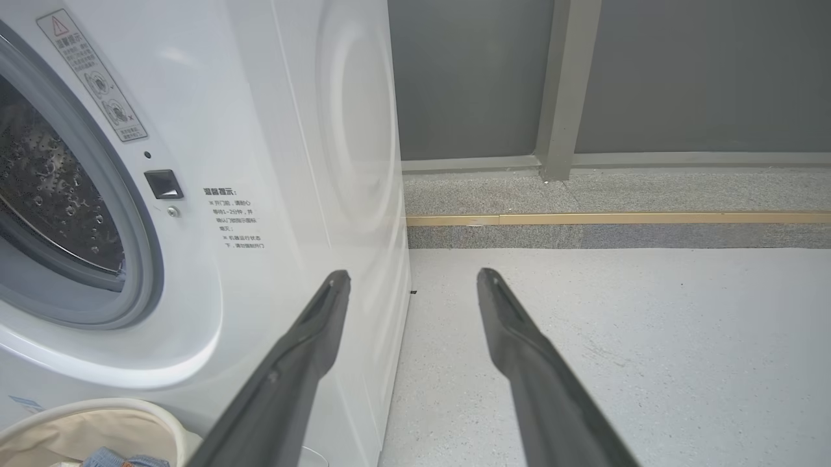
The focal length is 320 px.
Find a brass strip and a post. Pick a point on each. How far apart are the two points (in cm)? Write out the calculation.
Brass strip: pixel (649, 218), depth ≈ 87.4 cm
Post: pixel (558, 85), depth ≈ 93.1 cm
Gap in the image plane ≈ 45.7 cm
Depth gap = 93.1 − 87.4 = 5.7 cm
Straight-line distance = √(gap in the image plane² + depth gap²) = √(45.7² + 5.7²) = 46.1 cm
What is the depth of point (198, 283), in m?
0.283
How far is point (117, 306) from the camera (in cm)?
31.9
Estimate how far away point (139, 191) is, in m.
0.239
